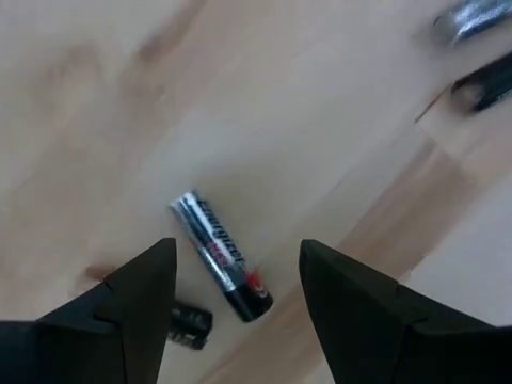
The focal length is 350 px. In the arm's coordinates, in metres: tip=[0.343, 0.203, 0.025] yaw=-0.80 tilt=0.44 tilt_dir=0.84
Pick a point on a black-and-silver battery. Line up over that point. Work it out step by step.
Black-and-silver battery: pixel (222, 271)
Where the gripper would land: (239, 253)
Error right in the picture ≈ -0.006 m
Error up in the picture ≈ -0.006 m
Picture right, in the arm's axes = (cos(yaw), sin(yaw)) = (cos(-0.80), sin(-0.80)) = (0.697, -0.717)
Picture up, in the arm's axes = (-sin(yaw), cos(yaw)) = (0.717, 0.697)
Move = error right * picture right + error up * picture up = -0.006 * (0.697, -0.717) + (-0.006) * (0.717, 0.697) = (-0.008, 0.000) m
New position = tip + move = (0.343, 0.203) + (-0.008, 0.000) = (0.335, 0.203) m
Length of the move = sqrt((-0.008)^2 + 0.000^2) = 0.008 m
Lined up before moving (within 0.02 m)? 0.008 < 0.02, so yes
